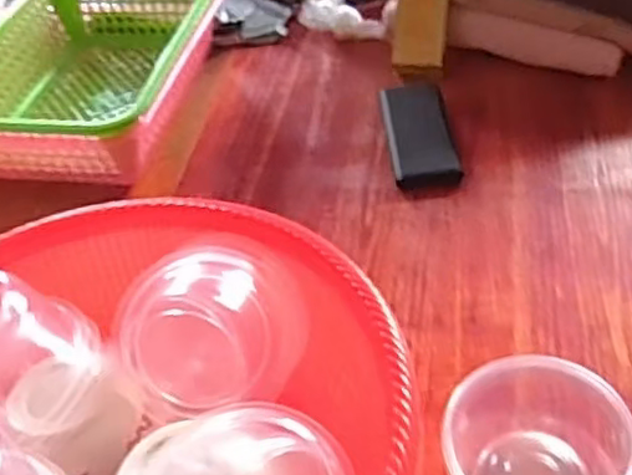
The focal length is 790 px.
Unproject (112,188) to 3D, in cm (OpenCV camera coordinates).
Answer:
(-19.4, -4.8, 77.7)

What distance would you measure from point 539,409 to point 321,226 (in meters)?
0.251

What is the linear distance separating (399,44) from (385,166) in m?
0.173

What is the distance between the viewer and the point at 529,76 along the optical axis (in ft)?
2.687

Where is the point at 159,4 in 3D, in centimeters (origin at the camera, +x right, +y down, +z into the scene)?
(-18.2, -27.4, 93.8)

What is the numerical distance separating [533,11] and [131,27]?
0.468m

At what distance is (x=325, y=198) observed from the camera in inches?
28.83

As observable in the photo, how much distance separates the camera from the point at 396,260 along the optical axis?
0.661m

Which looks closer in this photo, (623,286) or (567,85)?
(623,286)

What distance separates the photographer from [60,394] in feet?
1.649

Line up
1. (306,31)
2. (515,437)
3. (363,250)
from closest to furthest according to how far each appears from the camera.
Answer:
(515,437), (363,250), (306,31)

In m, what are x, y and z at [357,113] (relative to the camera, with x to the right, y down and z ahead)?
(0.043, -0.128, 0.811)

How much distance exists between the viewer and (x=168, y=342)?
0.516 m

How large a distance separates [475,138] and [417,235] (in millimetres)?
138

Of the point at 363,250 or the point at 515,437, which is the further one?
the point at 363,250

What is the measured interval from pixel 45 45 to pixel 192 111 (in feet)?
0.661

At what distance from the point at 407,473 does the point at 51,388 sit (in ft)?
0.772

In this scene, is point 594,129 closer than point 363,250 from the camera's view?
No

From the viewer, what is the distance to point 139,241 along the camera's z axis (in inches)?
22.21

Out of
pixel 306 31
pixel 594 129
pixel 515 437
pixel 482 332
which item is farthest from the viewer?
pixel 306 31

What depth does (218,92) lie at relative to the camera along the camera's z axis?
34.05 inches

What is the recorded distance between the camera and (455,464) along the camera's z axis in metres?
0.463

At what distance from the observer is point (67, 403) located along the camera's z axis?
0.501m
